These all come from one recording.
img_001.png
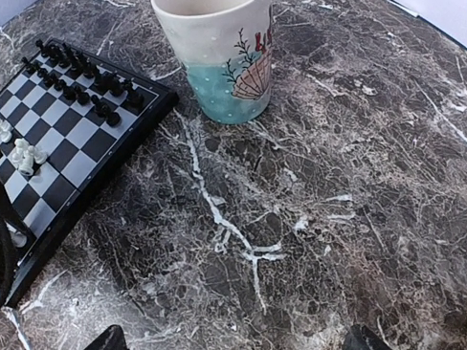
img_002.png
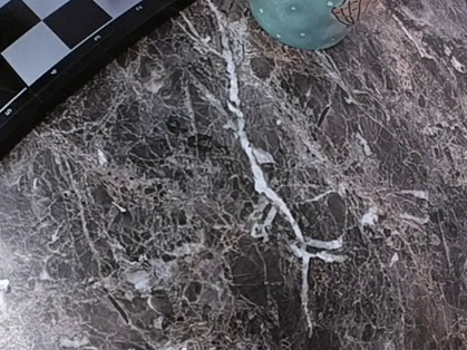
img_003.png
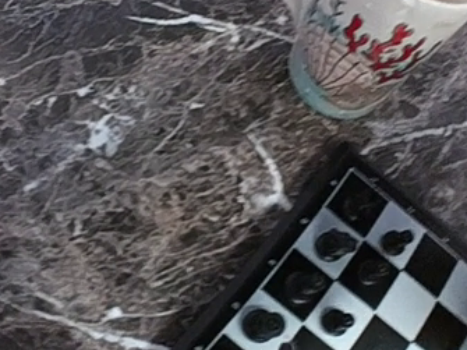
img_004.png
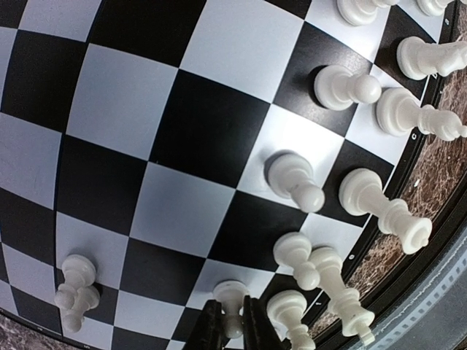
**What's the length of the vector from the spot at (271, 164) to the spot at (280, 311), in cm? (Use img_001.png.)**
The distance is about 12.9 cm.

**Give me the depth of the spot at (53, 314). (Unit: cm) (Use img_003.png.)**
I'd estimate 25.8 cm.

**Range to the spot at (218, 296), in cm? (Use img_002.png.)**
I'd estimate 19.4 cm.

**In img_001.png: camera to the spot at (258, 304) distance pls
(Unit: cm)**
Maybe 24.2 cm.

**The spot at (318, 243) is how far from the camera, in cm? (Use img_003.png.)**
Roughly 27.7 cm from the viewpoint.

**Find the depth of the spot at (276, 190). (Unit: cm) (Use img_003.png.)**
It's about 30.4 cm away.

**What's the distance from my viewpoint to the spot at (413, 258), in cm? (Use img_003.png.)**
Looks like 28.4 cm.

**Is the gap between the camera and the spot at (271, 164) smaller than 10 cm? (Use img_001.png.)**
No

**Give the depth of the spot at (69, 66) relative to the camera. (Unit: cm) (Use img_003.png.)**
The camera is 31.1 cm from the spot at (69, 66).

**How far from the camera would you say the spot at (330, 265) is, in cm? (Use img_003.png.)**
That's 27.5 cm.

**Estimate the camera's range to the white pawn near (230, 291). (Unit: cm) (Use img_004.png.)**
Estimated at 9.3 cm.

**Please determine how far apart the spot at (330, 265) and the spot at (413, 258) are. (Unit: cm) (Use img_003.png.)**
My estimate is 5.6 cm.

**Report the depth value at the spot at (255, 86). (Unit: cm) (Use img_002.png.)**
Estimated at 23.0 cm.

